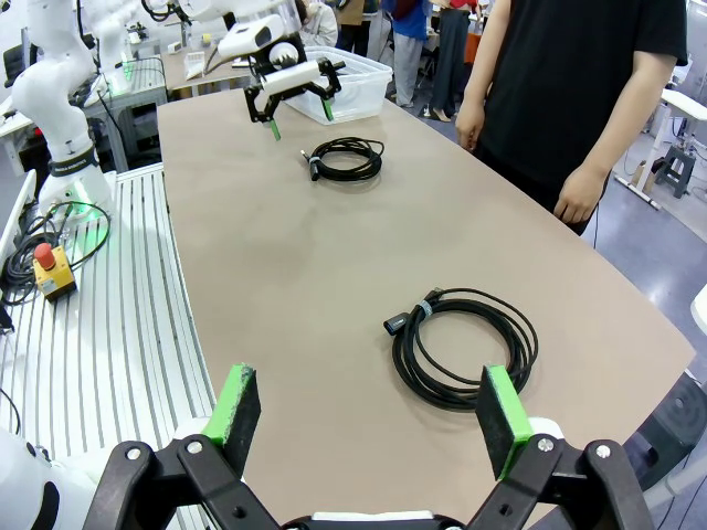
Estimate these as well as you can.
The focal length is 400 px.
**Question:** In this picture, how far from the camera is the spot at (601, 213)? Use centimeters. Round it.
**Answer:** about 242 cm

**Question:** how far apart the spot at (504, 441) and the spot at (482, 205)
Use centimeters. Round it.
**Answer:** about 59 cm

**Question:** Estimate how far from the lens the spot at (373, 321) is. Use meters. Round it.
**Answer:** about 0.45 m

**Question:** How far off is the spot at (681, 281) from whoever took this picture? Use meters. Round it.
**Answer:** about 1.96 m

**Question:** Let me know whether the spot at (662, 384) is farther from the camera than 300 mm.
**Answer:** yes

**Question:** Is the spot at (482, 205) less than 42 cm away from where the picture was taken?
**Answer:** no

